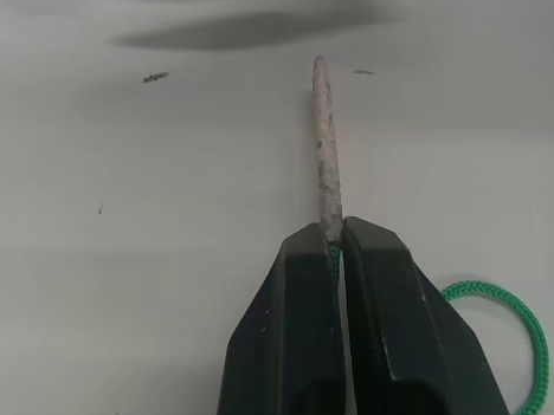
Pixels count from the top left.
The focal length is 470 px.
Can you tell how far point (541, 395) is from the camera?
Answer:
~97 millimetres
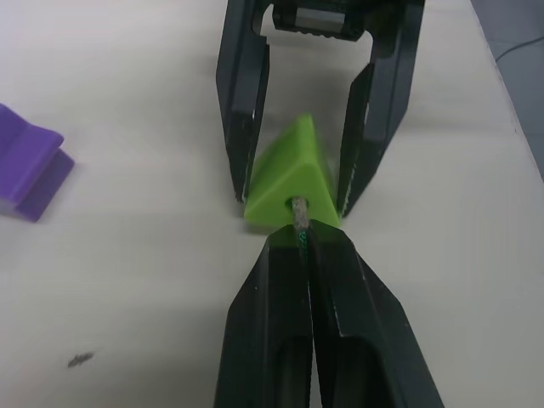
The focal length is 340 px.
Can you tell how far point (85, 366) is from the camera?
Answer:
~95 millimetres
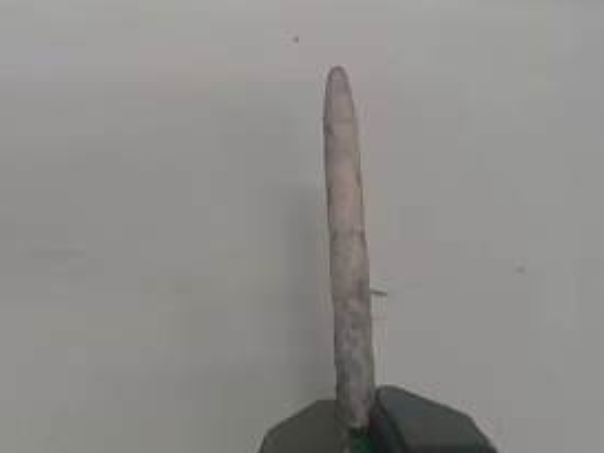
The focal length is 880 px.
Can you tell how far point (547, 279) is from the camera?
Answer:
~123 millimetres
